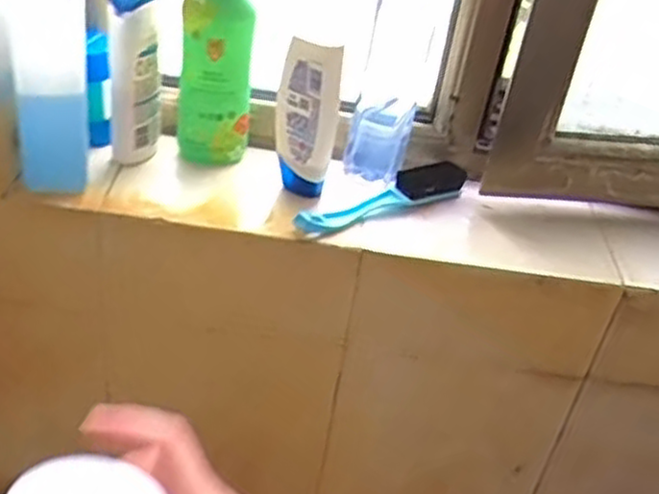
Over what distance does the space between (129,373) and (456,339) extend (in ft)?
1.16

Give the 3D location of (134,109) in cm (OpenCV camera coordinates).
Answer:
(-19.2, -13.6, 75.5)

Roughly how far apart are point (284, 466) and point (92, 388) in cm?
24.4

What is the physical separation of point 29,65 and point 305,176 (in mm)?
277

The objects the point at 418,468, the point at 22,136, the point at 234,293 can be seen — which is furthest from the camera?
the point at 418,468

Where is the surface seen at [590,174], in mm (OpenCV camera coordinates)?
(265, -74, 788)

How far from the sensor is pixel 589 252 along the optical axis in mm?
782

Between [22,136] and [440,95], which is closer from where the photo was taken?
[22,136]

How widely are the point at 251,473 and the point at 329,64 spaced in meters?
0.50

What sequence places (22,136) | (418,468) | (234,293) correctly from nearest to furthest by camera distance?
(22,136)
(234,293)
(418,468)

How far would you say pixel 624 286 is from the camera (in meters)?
0.74

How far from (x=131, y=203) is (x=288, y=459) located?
0.37 meters

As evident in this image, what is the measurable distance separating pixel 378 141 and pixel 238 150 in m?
0.15

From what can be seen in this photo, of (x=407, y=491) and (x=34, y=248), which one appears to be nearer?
(x=34, y=248)

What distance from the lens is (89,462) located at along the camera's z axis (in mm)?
417

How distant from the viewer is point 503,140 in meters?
0.77

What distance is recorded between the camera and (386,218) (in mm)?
768

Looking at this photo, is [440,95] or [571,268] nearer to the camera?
[571,268]

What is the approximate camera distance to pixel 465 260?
0.73 metres

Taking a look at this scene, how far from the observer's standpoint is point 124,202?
73.8cm

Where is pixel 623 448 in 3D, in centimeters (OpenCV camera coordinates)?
(31.8, 21.7, 85.0)

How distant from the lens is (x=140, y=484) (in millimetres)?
417

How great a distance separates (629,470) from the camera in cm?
86.6
